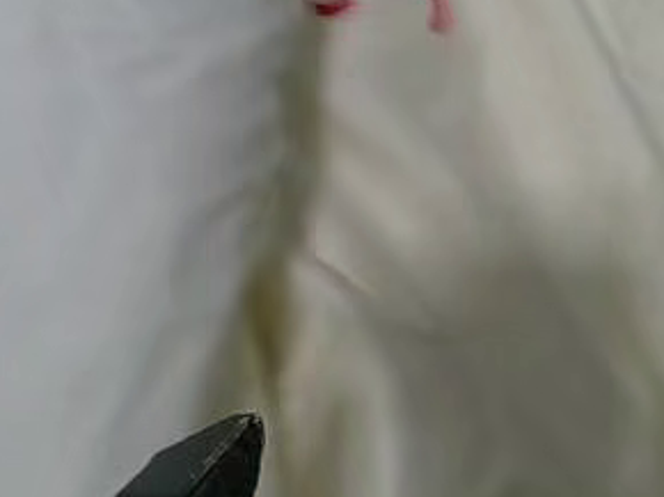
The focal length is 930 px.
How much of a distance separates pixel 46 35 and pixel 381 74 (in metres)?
0.089

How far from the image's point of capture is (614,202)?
239 mm

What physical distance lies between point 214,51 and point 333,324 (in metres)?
0.068

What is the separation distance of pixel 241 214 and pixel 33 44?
4.4cm

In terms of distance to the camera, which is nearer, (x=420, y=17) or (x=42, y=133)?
(x=42, y=133)

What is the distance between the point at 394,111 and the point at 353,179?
21 millimetres

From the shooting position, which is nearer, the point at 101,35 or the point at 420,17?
the point at 101,35

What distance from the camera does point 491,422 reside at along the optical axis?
218mm

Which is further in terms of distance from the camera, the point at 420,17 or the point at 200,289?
the point at 420,17

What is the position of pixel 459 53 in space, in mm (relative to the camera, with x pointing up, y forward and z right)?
(49, 236, 33)

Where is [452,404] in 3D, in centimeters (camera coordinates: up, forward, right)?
(-3.7, 21.5, 2.9)

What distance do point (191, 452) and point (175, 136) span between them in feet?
0.252

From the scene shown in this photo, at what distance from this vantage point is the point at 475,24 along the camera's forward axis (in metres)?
0.239

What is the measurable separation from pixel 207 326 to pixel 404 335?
5.9 centimetres

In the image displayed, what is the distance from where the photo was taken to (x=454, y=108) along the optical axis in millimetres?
233

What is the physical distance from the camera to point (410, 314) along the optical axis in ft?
0.712

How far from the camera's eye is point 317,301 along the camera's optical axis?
20.9cm

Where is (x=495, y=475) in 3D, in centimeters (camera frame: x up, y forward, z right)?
(-5.5, 21.6, 4.0)

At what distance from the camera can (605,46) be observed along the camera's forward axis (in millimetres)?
244

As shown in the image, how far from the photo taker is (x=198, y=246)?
16.7 cm

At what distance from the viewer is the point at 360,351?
0.209 m
